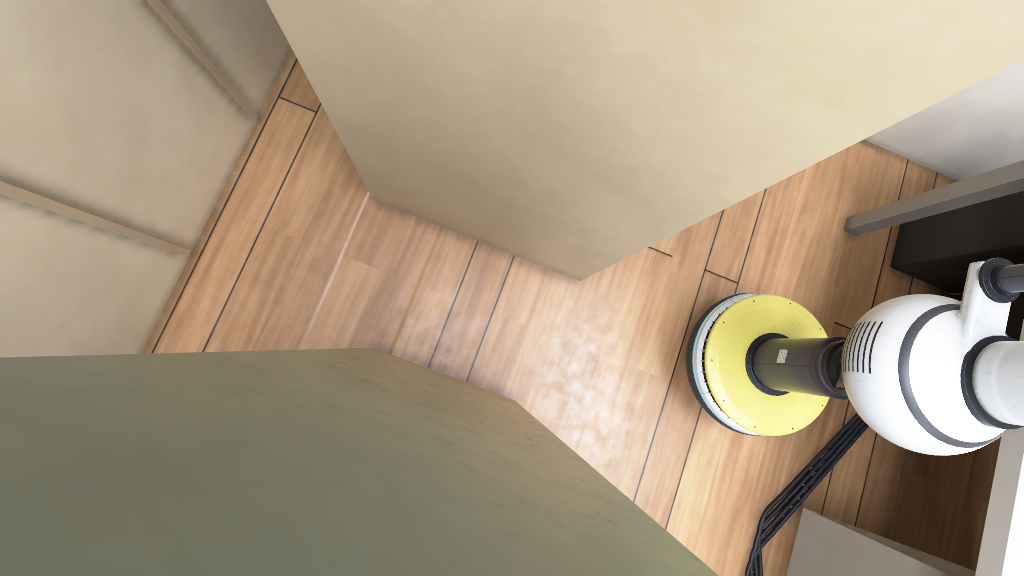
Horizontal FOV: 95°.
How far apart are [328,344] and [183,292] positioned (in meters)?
0.50

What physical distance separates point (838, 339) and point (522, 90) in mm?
1100

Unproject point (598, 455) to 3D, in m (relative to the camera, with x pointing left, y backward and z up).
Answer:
(-0.305, -1.667, -0.590)

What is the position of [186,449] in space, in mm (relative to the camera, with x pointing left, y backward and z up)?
(171, -248, -85)

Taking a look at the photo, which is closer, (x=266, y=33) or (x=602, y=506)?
(x=602, y=506)

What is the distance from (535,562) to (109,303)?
152.7 centimetres

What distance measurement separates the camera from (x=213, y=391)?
1.224 ft

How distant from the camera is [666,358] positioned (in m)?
1.74

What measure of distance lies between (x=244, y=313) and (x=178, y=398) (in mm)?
1414

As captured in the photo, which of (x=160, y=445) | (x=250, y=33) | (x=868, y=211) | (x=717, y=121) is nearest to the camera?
(x=160, y=445)

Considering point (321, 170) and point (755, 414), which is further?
point (321, 170)

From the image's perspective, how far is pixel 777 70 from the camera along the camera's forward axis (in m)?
0.49

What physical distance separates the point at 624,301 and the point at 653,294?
117 millimetres

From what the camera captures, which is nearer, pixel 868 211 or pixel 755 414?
pixel 755 414

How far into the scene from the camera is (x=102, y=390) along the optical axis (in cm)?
28.7

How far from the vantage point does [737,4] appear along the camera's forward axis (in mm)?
435

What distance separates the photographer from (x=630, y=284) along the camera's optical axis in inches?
69.20

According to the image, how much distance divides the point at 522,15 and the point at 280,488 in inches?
21.00

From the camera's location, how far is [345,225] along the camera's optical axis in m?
1.65

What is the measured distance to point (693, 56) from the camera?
1.686ft

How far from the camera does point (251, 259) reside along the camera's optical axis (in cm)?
159.8

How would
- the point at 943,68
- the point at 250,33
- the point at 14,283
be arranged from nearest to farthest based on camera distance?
the point at 943,68, the point at 14,283, the point at 250,33

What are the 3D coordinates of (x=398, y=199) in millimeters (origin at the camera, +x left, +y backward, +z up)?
(371, -1546, 289)
